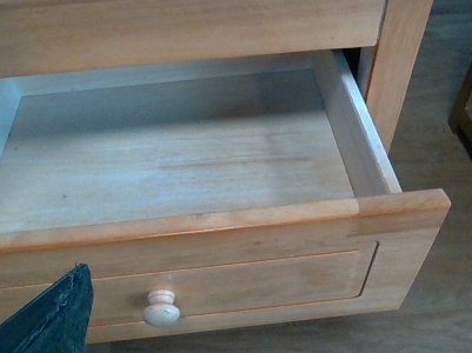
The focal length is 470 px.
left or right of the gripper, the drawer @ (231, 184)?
left

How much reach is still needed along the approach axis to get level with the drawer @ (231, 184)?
30.3 cm

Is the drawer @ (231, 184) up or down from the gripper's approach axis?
down

